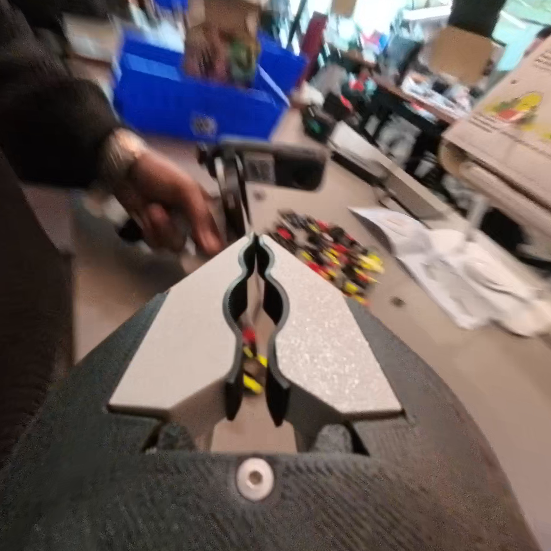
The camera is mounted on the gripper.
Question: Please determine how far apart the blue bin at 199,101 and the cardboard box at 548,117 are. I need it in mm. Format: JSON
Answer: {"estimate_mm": 495}

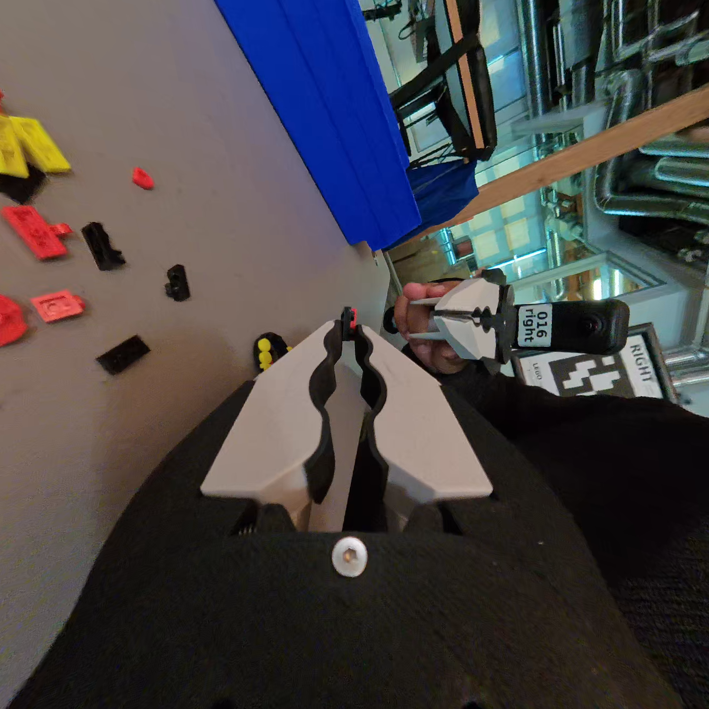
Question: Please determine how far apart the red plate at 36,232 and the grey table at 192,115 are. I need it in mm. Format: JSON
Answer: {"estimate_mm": 144}

